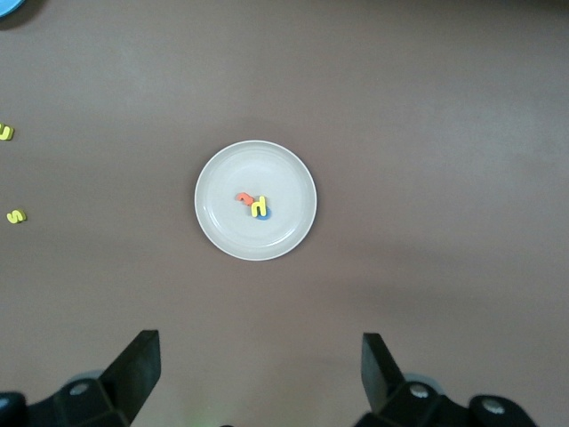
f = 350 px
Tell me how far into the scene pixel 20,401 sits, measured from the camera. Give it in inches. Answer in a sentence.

Pixel 20,401 lies at roughly 4.4 inches from the camera.

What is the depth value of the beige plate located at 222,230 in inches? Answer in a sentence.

The beige plate located at 222,230 sits 23.0 inches from the camera.

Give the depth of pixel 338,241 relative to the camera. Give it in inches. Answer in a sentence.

Along the camera's viewing axis, pixel 338,241 is 23.5 inches out.

